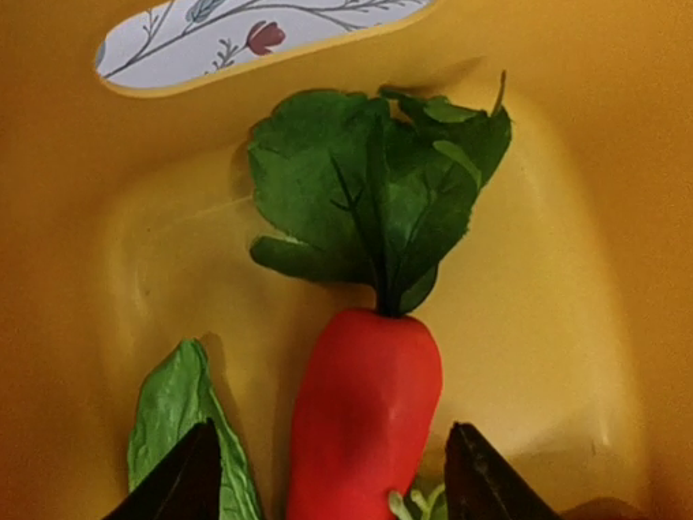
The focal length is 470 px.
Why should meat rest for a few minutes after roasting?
Resting helps the meat keep its juices when it is cut.
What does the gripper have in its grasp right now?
Nothing, its fingers look open
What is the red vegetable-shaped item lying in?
It is lying in a yellow-orange container.
Quick check: fingertips to the red carrot-shaped toy seen at column 363, row 393, along the approach axis, how far? Reply in plain English.
The red carrot-shaped toy seen at column 363, row 393 is 2.1cm ahead.
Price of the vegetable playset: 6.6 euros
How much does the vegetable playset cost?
6.6 euros
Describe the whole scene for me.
The view looks down into a yellow-orange container holding a red, carrot-like item with dark green leaves on top and a separate green leaf to its left. Two dark gripper fingers reach in from the bottom edge. An oval opening near the top shows a pale surface with a floral pattern.
